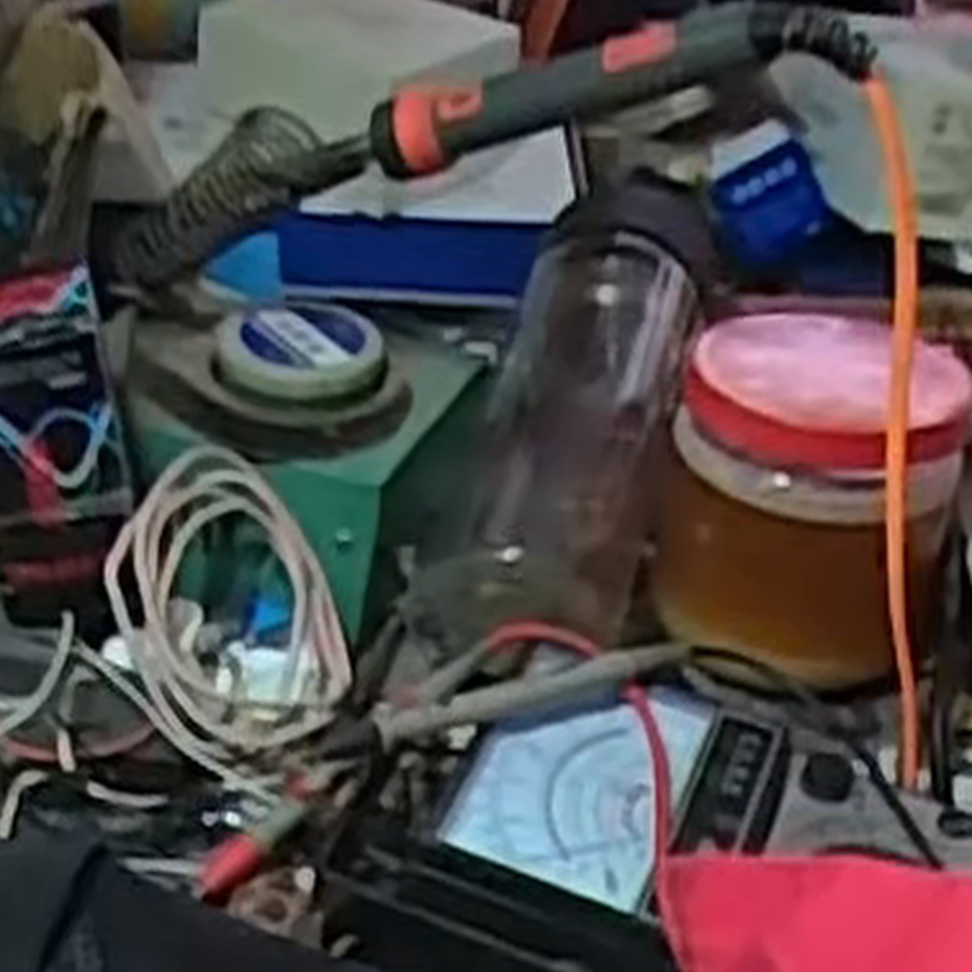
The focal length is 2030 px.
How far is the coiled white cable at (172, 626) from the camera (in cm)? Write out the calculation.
Edges: (132, 511), (330, 722)
Physical span ≈ 9.5 cm
Apparent span = √((330 - 132)² + (722 - 511)²) = 289 px
Distance from the camera = focal length · physical span / apparent span = 2030 · 9.5 / 289 = 66.7 cm
